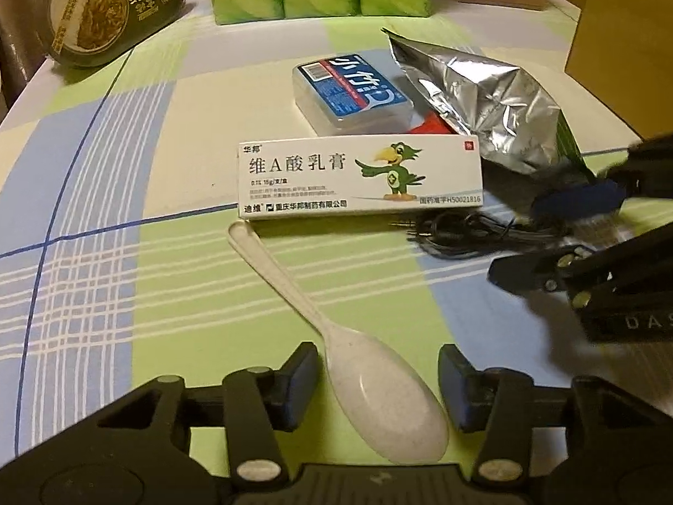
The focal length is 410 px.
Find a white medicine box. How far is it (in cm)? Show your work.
Location: (361, 175)
Edge pixels: (237, 181), (480, 167)
Apparent size = sqrt((480 - 237)**2 + (181 - 167)**2) = 243 px
Physical size ~ 12.1 cm
Distance = focal length * physical size / apparent size = 410 * 12.1 / 243 = 20.4 cm
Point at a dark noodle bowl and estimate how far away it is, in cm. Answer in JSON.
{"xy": [107, 0], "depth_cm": 29.4}
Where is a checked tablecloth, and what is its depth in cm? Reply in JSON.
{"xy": [112, 233], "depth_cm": 19.9}
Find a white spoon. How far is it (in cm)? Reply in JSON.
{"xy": [383, 410], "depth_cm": 13.7}
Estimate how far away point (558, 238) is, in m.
0.21
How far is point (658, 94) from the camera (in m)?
0.26
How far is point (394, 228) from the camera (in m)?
0.21
